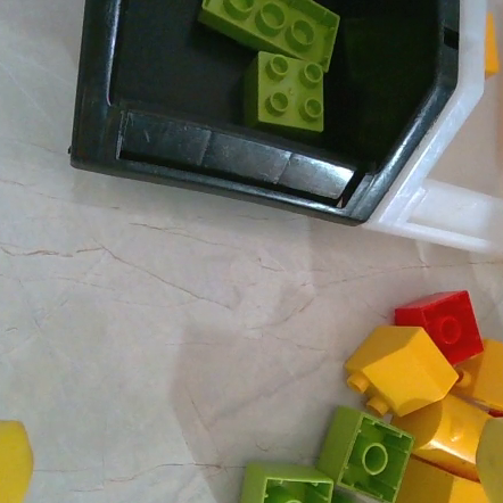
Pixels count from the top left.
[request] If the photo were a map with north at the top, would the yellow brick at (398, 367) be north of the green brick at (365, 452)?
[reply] Yes.
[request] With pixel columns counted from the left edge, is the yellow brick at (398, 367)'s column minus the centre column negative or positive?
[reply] Positive.
